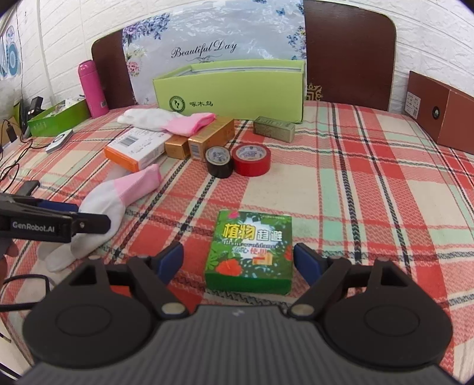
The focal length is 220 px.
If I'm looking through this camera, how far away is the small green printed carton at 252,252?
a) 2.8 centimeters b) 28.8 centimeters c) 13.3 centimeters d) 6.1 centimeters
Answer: c
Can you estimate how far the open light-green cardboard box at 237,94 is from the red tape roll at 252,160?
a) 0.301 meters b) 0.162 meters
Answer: b
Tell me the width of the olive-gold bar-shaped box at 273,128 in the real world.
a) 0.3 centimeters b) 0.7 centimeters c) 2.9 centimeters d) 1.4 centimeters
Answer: c
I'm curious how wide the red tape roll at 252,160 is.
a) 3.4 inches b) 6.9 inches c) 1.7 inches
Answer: c
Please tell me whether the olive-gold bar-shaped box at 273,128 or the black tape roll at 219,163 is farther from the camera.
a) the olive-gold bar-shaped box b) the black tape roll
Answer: a
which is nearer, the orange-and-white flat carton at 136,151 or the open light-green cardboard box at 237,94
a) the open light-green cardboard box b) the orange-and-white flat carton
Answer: b
